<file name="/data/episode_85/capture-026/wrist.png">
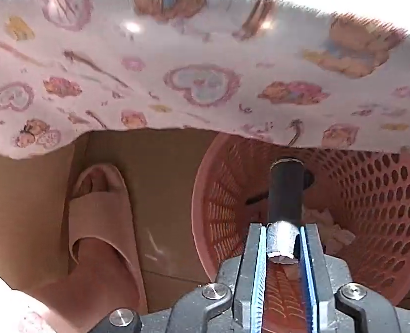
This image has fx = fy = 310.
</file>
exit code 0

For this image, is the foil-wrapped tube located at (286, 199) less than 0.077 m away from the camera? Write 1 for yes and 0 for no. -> 0
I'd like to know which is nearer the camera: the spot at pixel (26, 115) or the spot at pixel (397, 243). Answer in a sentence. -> Out of the spot at pixel (26, 115) and the spot at pixel (397, 243), closest to the camera is the spot at pixel (26, 115).
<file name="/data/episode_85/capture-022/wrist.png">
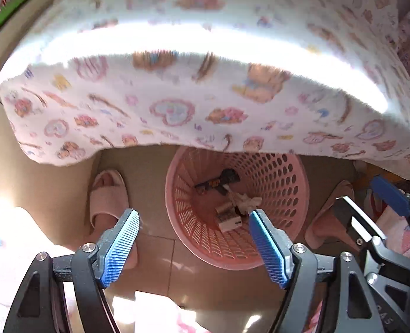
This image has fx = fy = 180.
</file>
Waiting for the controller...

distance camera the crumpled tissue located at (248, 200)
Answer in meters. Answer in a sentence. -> The distance from the camera to the crumpled tissue located at (248, 200) is 0.460 m.
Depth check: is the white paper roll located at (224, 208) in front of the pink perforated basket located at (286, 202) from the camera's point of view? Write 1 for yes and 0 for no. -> 0
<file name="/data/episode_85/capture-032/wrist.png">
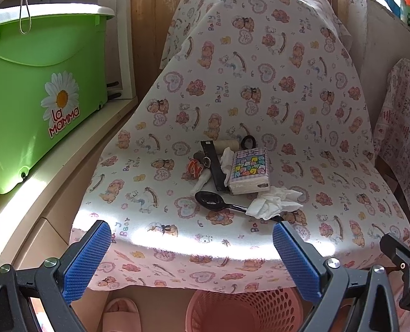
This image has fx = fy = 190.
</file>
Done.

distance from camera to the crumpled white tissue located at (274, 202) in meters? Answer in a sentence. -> Relative to the camera, the crumpled white tissue located at (274, 202) sits at a depth of 0.224 m.
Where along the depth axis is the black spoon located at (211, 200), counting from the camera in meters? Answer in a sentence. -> The camera is separated from the black spoon located at (211, 200) by 0.237 m.
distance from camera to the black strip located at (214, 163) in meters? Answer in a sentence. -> From where the picture was taken, the black strip located at (214, 163) is about 0.289 m away.
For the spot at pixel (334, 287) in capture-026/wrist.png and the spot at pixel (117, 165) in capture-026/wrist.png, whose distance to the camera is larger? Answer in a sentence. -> Of the spot at pixel (334, 287) in capture-026/wrist.png and the spot at pixel (117, 165) in capture-026/wrist.png, the more distant from the viewpoint is the spot at pixel (117, 165) in capture-026/wrist.png.
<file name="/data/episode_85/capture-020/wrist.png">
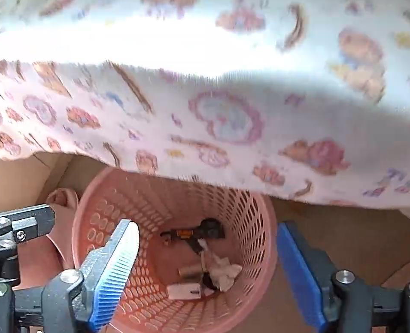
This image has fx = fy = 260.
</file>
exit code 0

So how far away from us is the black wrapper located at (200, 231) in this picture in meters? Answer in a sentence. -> The camera is separated from the black wrapper located at (200, 231) by 0.488 m.
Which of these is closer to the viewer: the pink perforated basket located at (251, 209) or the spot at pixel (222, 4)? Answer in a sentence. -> Depth-wise, of the pink perforated basket located at (251, 209) and the spot at pixel (222, 4), the nearer is the spot at pixel (222, 4).
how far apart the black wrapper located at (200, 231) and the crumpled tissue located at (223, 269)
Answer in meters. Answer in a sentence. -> The Euclidean distance from the black wrapper located at (200, 231) to the crumpled tissue located at (223, 269) measures 0.088 m.
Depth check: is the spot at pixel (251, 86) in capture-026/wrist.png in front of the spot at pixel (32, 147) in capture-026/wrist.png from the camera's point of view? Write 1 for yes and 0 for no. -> 1
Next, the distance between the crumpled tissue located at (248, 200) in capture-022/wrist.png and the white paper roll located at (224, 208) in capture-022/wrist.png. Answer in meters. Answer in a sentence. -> distance from the crumpled tissue located at (248, 200) in capture-022/wrist.png to the white paper roll located at (224, 208) in capture-022/wrist.png is roughly 0.064 m
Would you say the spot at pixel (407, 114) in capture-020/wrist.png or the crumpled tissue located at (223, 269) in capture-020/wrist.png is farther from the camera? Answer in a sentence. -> Of the two, the spot at pixel (407, 114) in capture-020/wrist.png and the crumpled tissue located at (223, 269) in capture-020/wrist.png, the farther is the crumpled tissue located at (223, 269) in capture-020/wrist.png.
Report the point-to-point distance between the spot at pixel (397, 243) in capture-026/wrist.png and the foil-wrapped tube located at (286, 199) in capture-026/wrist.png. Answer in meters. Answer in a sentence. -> distance from the spot at pixel (397, 243) in capture-026/wrist.png to the foil-wrapped tube located at (286, 199) in capture-026/wrist.png is roughly 0.249 m
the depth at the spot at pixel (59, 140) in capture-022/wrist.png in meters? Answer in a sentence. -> The camera sees the spot at pixel (59, 140) in capture-022/wrist.png at a depth of 0.182 m.
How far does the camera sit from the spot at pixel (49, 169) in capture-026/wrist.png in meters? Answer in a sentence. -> The spot at pixel (49, 169) in capture-026/wrist.png lies at roughly 0.402 m from the camera.
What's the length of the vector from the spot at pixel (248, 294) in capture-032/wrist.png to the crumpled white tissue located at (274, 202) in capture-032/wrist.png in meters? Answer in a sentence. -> The crumpled white tissue located at (274, 202) in capture-032/wrist.png lies at a distance from the spot at pixel (248, 294) in capture-032/wrist.png of about 0.370 m.
